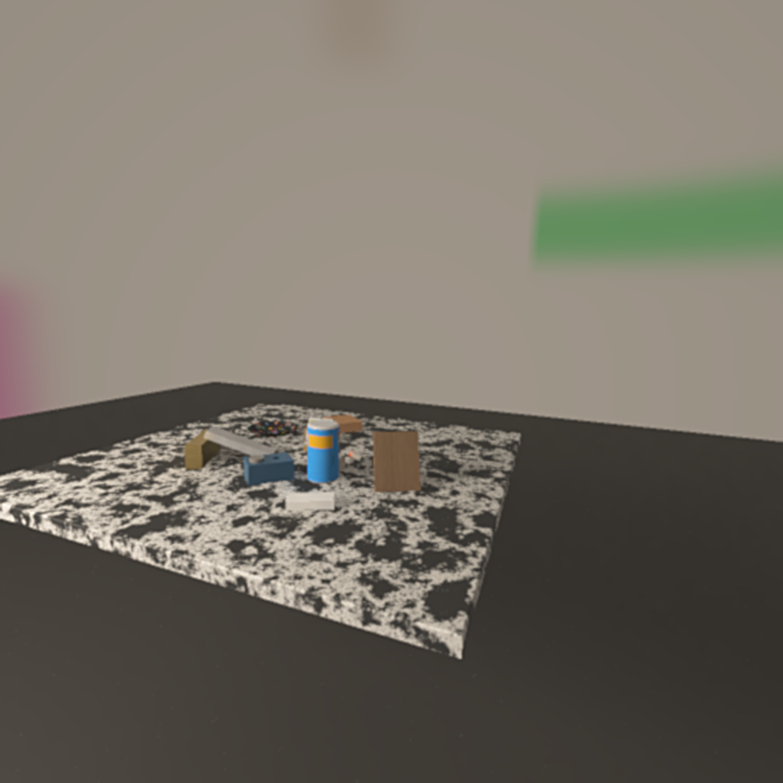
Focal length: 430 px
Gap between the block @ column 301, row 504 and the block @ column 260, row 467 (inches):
4.2 inches
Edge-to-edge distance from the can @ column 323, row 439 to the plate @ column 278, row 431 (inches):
11.5 inches
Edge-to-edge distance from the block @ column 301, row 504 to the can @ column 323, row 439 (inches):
3.2 inches
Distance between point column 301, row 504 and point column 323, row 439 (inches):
5.9 inches
